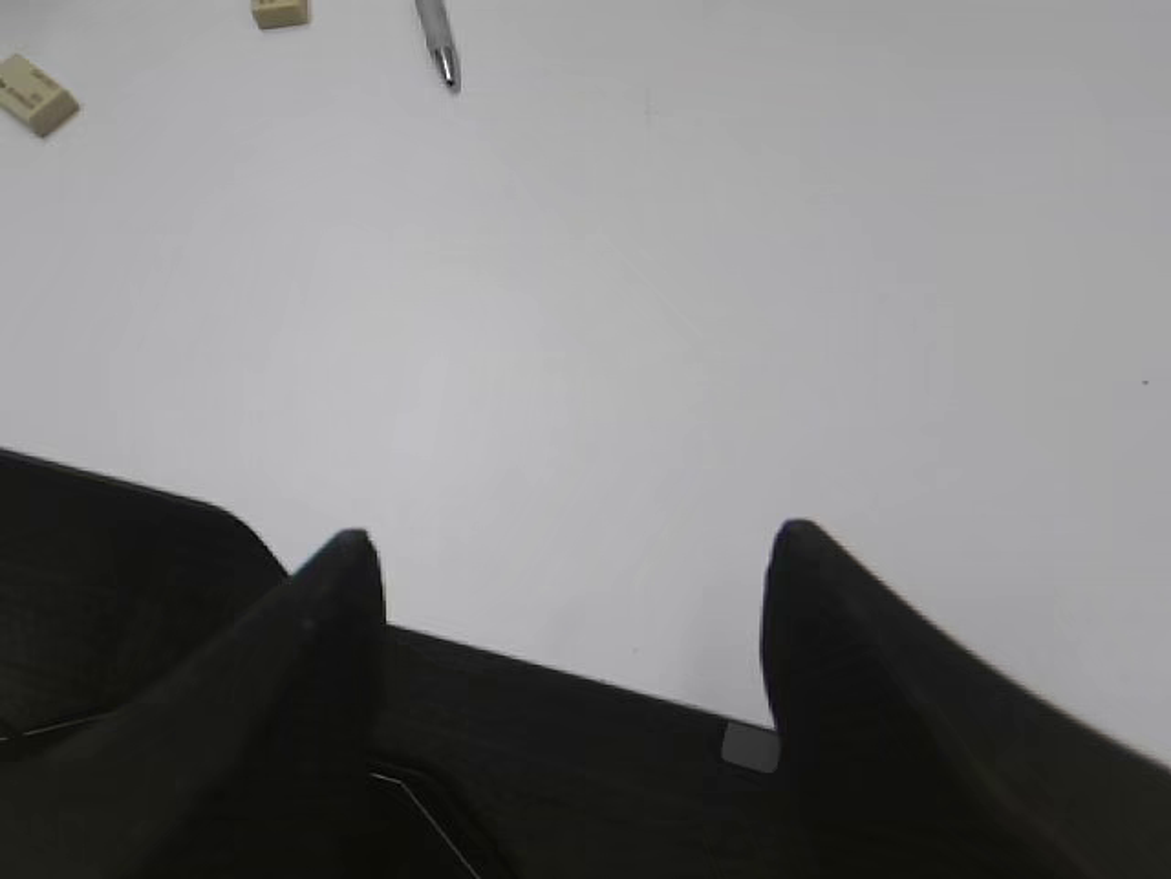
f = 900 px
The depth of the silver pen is 384mm.
